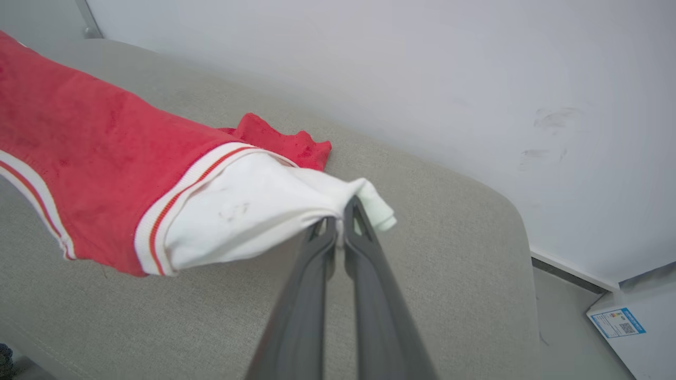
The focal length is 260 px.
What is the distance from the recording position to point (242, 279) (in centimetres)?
31.5

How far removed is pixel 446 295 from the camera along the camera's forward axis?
353 millimetres

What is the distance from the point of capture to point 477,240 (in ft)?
1.382

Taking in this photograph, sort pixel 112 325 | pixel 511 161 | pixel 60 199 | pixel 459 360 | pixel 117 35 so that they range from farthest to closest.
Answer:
pixel 117 35 > pixel 511 161 > pixel 459 360 > pixel 112 325 > pixel 60 199

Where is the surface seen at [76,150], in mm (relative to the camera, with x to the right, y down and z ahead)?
(-176, -25, 166)

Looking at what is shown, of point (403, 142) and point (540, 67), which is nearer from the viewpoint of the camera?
point (540, 67)

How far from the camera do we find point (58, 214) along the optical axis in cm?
15.2

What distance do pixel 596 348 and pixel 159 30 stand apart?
62.35 inches

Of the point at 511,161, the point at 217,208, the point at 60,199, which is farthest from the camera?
the point at 511,161

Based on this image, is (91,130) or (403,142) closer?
(91,130)

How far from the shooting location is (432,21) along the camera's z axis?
0.488 meters

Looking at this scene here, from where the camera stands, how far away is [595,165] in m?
0.553

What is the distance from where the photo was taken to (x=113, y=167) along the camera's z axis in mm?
157

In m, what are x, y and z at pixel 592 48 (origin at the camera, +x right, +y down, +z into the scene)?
(0.451, -0.244, 0.423)

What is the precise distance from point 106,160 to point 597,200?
909 mm

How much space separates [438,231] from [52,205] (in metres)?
0.436

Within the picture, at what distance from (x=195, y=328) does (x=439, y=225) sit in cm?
36.9

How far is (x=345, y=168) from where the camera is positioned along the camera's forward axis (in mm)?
453

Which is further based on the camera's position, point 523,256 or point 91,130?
point 523,256

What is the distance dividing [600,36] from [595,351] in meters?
0.829

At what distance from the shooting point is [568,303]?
0.762m

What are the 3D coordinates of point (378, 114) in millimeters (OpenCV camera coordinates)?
(110, -190, 665)

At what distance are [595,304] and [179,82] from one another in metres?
1.308
